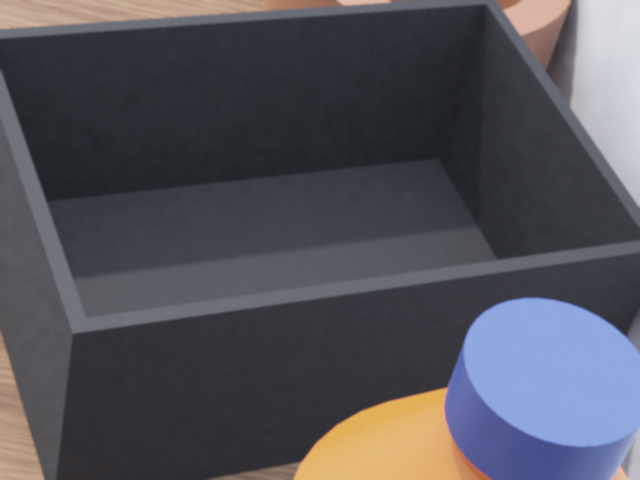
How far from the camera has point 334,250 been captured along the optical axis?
482 mm

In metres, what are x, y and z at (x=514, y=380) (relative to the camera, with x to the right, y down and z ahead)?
(0.030, 0.021, 0.240)

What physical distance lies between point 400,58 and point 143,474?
0.16m

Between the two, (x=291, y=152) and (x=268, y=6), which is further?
(x=268, y=6)

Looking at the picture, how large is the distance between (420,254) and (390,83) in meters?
0.05

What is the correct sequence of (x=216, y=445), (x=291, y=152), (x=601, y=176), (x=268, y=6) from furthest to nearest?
(x=268, y=6) → (x=291, y=152) → (x=601, y=176) → (x=216, y=445)

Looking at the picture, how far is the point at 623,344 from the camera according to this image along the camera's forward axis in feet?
0.82

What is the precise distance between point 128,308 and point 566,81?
178 mm

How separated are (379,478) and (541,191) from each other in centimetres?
21.7

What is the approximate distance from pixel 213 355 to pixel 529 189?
0.13 meters

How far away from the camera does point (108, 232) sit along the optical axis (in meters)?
0.47

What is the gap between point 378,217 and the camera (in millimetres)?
497

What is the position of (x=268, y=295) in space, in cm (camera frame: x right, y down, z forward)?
(-1.2, 1.3, 37.4)

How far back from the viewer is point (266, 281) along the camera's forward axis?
46.7 centimetres

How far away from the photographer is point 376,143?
0.51 m

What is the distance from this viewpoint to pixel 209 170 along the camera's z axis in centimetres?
48.9

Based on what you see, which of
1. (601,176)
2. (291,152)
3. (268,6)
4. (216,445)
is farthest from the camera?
(268,6)

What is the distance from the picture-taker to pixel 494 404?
23.6 cm

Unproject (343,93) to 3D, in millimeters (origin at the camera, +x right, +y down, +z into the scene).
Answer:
(7, -45, 486)

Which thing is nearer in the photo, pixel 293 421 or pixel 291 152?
pixel 293 421

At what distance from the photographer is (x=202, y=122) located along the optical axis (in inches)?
18.63
